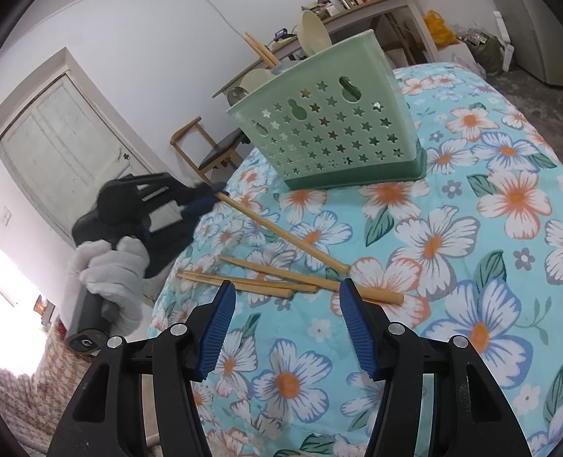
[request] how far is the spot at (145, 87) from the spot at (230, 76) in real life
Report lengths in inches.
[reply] 33.0
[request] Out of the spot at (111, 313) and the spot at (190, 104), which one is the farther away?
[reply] spot at (190, 104)
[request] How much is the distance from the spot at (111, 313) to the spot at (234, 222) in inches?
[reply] 8.6
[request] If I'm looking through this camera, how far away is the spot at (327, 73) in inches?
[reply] 5.8
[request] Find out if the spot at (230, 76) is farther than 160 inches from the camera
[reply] No
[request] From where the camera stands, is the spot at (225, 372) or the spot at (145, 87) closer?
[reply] spot at (225, 372)
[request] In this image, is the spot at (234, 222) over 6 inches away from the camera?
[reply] Yes
